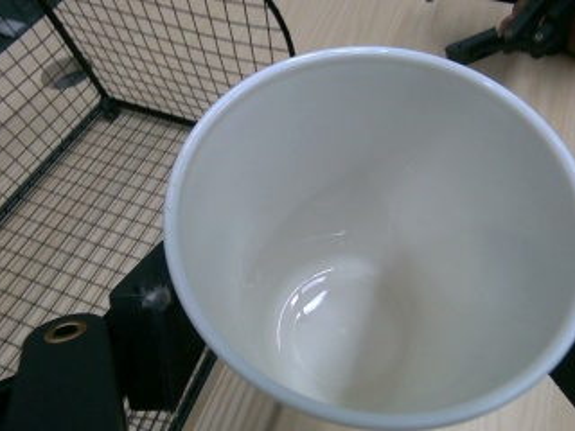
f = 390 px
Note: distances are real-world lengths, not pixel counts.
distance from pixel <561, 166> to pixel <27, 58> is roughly 51 centimeters
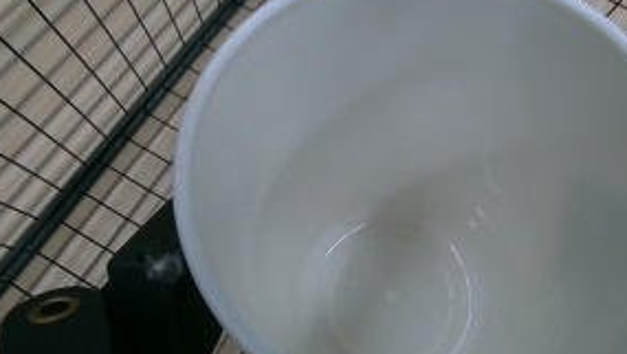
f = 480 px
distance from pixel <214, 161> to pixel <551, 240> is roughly 6 centimeters
